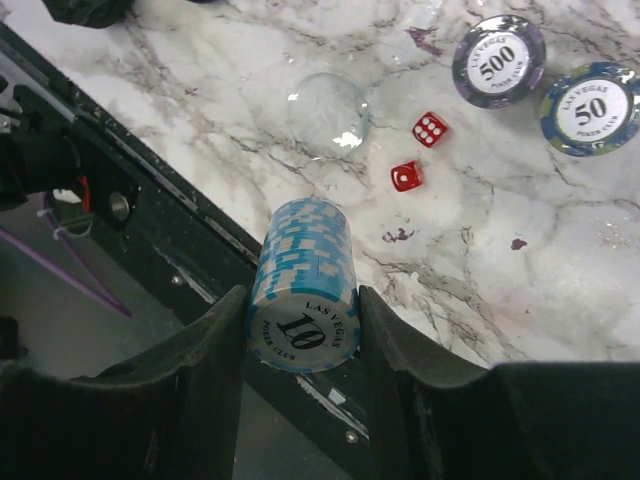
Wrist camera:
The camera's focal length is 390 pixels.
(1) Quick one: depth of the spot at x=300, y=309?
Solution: 12.3 centimeters.
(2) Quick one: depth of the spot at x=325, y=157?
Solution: 29.9 centimeters.
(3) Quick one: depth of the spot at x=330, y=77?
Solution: 27.9 centimeters.
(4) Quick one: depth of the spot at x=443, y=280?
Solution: 29.2 centimeters.
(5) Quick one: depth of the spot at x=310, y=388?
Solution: 38.3 centimeters.
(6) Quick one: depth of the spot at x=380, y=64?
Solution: 26.5 centimeters.
